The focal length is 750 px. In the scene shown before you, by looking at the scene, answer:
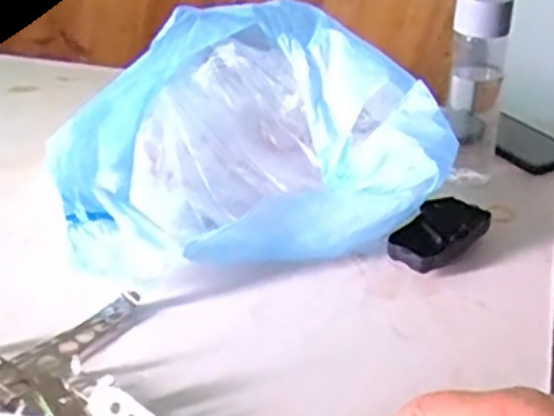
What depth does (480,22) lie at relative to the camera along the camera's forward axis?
0.701 m

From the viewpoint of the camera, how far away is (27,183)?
0.791 m

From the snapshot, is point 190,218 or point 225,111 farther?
point 225,111

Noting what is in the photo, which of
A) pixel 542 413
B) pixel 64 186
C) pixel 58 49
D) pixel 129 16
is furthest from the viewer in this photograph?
pixel 58 49

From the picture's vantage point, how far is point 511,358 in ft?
1.817

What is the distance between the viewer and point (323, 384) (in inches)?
21.50

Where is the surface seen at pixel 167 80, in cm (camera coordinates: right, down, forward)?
(-10.6, -12.4, 74.1)

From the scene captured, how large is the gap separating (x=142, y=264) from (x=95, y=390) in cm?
11.8

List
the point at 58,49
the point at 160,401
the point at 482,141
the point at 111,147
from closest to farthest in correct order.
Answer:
the point at 160,401 < the point at 111,147 < the point at 482,141 < the point at 58,49

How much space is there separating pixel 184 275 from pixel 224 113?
0.195 metres

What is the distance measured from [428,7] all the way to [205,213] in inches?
39.02

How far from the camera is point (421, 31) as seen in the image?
60.13 inches

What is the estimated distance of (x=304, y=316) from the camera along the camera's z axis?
611 mm

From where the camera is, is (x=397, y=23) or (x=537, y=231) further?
(x=397, y=23)

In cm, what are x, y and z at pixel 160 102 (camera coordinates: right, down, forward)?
(-11.2, -10.2, 74.0)

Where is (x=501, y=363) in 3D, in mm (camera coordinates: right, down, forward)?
(168, 117, 553)

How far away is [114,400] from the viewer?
49.9cm

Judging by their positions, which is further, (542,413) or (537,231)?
(537,231)

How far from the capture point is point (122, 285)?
0.599 meters

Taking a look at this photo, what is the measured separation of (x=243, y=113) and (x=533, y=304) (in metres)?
0.332

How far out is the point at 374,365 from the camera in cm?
56.9

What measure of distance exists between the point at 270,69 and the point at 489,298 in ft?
1.019

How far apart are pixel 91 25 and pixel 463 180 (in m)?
1.084
